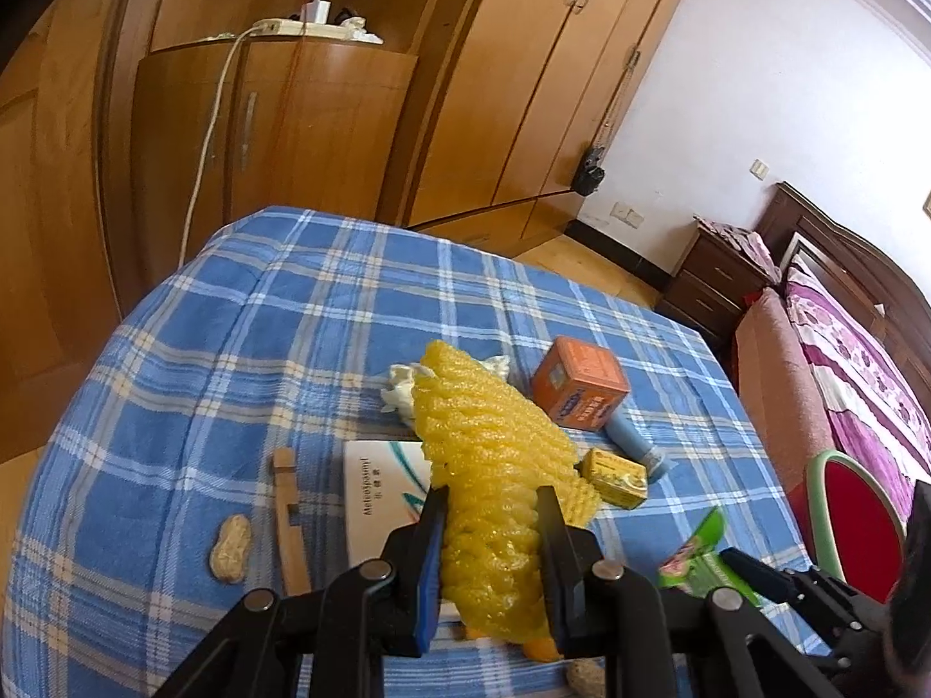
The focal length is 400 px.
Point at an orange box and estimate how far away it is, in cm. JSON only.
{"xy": [578, 385], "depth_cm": 24.0}
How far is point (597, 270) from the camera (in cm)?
199.3
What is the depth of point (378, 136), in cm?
65.1
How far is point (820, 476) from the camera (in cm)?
30.6
